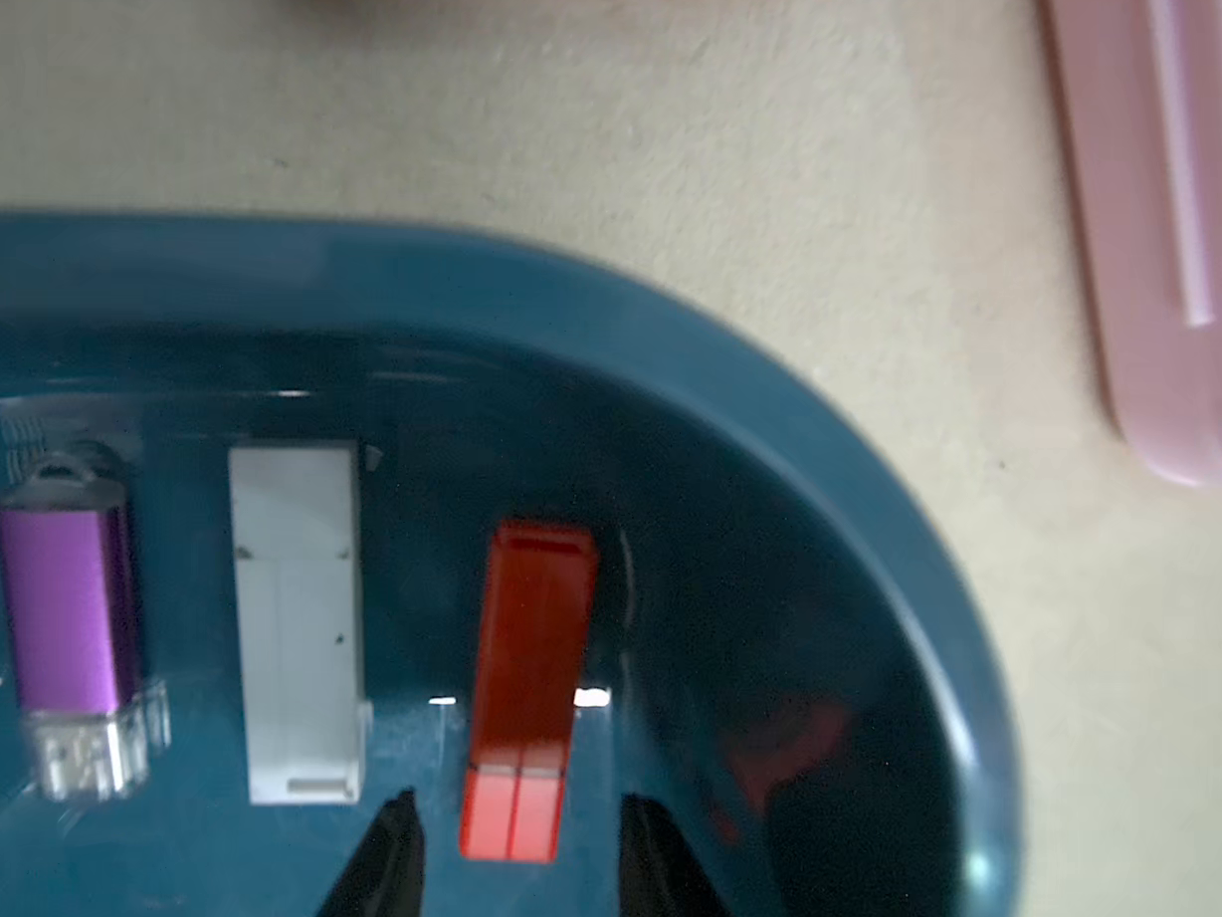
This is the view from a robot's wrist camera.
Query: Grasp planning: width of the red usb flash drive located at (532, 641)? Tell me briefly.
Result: I'd put it at 0.015 m.
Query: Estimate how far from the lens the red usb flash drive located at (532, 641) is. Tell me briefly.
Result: Around 0.101 m.
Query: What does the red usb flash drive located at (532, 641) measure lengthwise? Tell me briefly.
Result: My estimate is 0.053 m.
